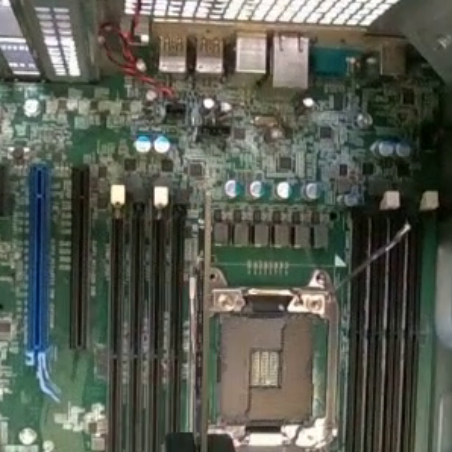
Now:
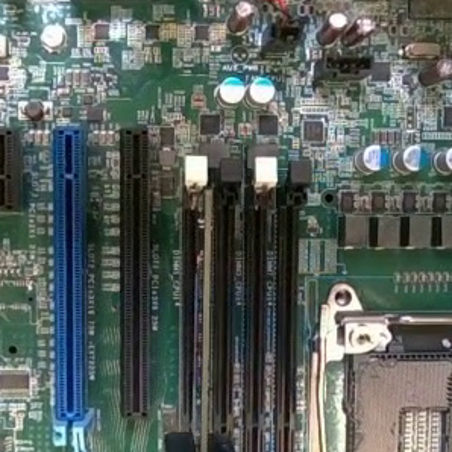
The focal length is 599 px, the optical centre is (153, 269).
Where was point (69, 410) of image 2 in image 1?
[36, 344]
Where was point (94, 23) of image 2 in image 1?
[58, 99]
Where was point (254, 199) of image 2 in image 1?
[156, 213]
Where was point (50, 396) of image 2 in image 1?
[24, 337]
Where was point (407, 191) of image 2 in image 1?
[256, 209]
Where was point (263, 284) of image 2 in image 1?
[162, 267]
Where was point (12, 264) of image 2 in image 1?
[1, 251]
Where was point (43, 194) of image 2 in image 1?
[22, 207]
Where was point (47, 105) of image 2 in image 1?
[26, 150]
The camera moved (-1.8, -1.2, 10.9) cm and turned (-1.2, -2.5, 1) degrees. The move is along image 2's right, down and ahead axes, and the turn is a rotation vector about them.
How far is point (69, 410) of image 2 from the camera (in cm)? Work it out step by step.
Same point in image 1: (36, 344)
Lens distortion: small
Corrected for the turn = (36, 344) rotated by (1.2, 2.5, -1) degrees = (64, 333)
Parallax in y = 333 - 410 = -77 px
Pixels from centre = 333 - 269 = 64 px
Depth = (focal length * move down - pixels from centre * move ahead) / parallax = (599 * (-1.2) - 64 * 10.9) / (-77) = (-718.8 - 697.6) / (-77) = -1416.4 / (-77) = 18.4 cm
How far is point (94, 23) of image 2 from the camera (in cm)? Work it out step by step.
Same point in image 1: (58, 99)
Lens distortion: small
Corrected for the turn = (58, 99) rotated by (1.2, 2.5, -1) degrees = (81, 88)
Parallax in y = 88 - 23 = 65 px
Pixels from centre = 88 - 269 = -181 px
Depth = (focal length * move down - pixels from centre * move ahead) / parallax = (599 * (-1.2) - (-181) * 10.9) / 65 = (-718.8 - (-1972.9)) / 65 = 1254.1 / 65 = 19.3 cm
